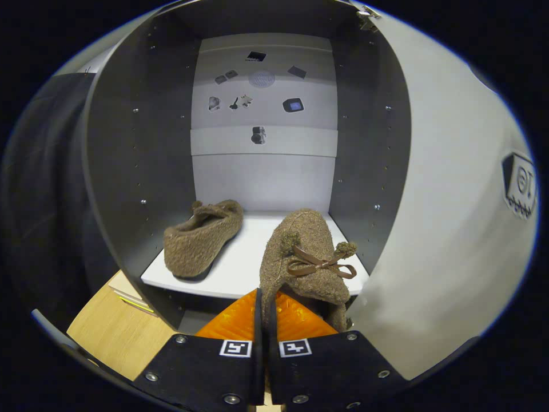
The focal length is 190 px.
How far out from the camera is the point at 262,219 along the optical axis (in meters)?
0.42

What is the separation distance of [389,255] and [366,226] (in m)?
0.10

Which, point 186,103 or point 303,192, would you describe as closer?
point 186,103

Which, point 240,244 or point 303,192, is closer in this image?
point 240,244

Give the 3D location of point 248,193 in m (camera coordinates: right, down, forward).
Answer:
(-0.063, -0.035, 0.454)

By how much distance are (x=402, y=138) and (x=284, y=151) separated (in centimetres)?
28.3

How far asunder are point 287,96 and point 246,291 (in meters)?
0.44

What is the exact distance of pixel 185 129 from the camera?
1.143 ft

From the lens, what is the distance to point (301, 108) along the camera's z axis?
371 mm

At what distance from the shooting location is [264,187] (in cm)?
44.9

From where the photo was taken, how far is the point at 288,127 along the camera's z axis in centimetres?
38.9

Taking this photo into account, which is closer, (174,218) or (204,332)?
(204,332)

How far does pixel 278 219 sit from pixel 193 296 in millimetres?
288

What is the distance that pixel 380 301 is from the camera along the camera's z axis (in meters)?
0.16

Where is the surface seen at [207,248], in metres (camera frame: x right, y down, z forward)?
(-0.083, 0.060, 0.217)

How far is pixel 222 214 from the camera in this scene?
29.0cm

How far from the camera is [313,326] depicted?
8.1 centimetres
